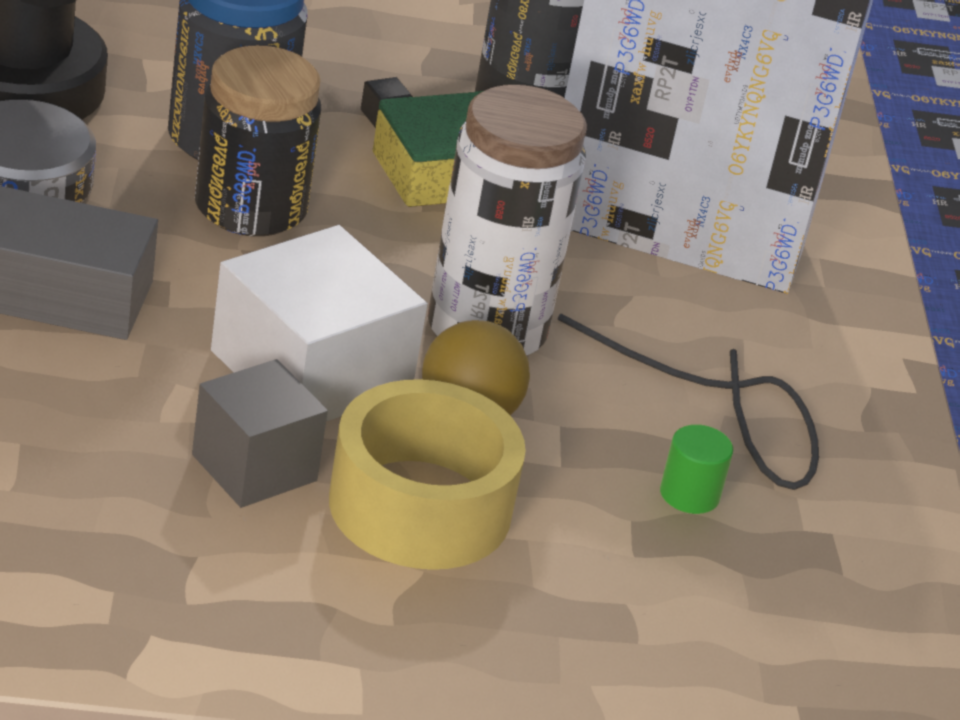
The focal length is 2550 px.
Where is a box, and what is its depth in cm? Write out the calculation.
Pixel: (319, 316)
Opposite edges: (239, 256), (382, 383)
Size in the image = √((382 - 239)² + (383 - 256)²) = 191 px
Physical size ≈ 10.6 cm
Distance from the camera = focal length × physical size / size in the image = 2550 × 10.6 / 191 = 141.5 cm
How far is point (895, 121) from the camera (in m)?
3.125
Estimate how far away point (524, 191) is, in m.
1.400
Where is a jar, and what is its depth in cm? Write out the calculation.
Pixel: (258, 141)
Opposite edges: (246, 235), (270, 47)
Size in the image = √((270 - 246)² + (235 - 47)²) = 190 px
Physical size ≈ 11.3 cm
Distance from the camera = focal length × physical size / size in the image = 2550 × 11.3 / 190 = 151.7 cm
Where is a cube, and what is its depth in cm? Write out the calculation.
Pixel: (259, 432)
Opposite edges: (239, 371), (280, 493)
Size in the image = √((280 - 239)² + (493 - 371)²) = 129 px
Physical size ≈ 6.8 cm
Distance from the camera = focal length × physical size / size in the image = 2550 × 6.8 / 129 = 134.4 cm
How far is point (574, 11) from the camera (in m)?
1.623
